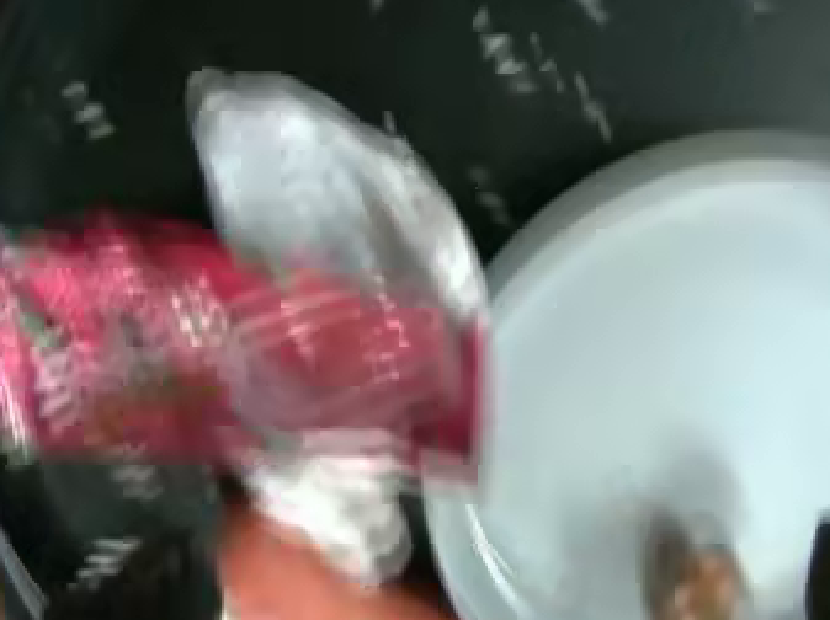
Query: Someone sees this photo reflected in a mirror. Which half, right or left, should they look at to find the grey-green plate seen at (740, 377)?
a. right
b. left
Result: b
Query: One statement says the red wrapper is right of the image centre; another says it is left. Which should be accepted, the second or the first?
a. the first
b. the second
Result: b
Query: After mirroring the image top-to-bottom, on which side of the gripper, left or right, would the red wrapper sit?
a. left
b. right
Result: a
